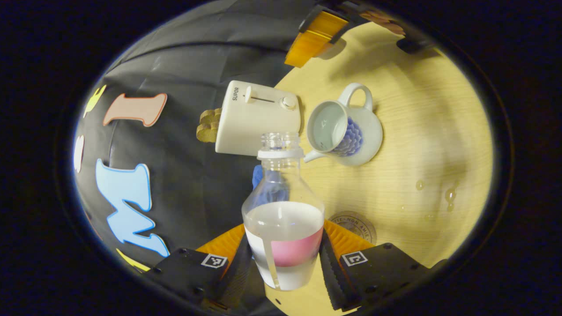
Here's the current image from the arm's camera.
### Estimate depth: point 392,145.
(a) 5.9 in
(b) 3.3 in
(a)

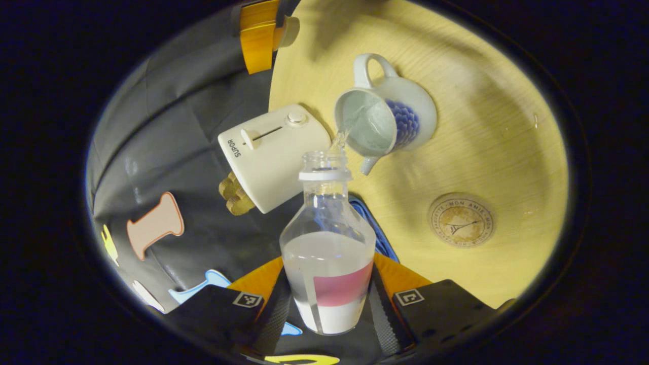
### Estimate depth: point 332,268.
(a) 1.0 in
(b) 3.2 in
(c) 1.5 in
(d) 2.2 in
(b)

